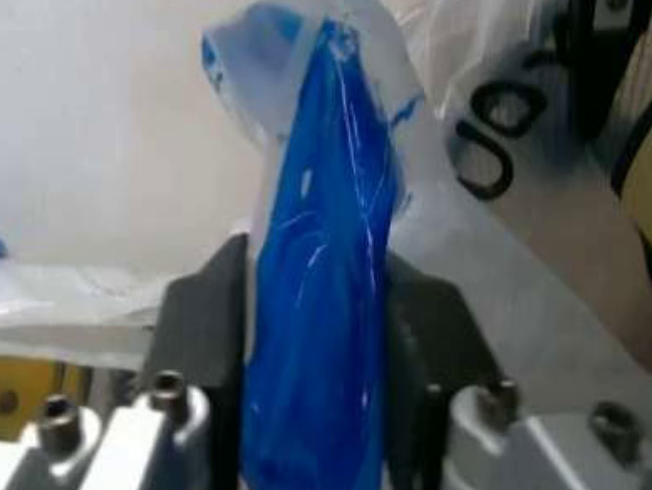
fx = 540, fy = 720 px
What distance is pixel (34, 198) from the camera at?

40.6 cm

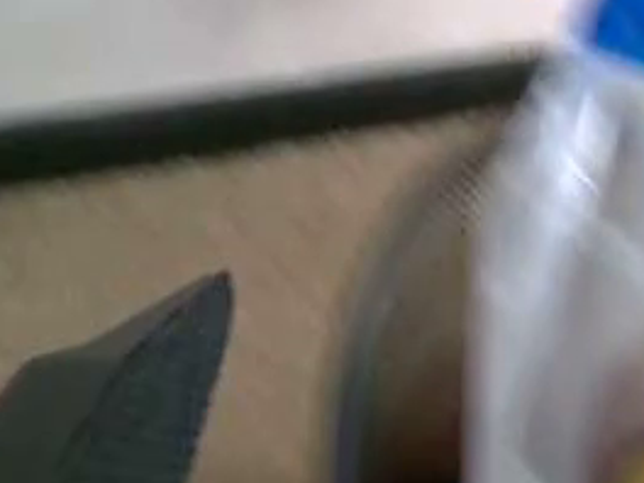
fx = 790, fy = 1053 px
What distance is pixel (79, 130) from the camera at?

56.5 cm

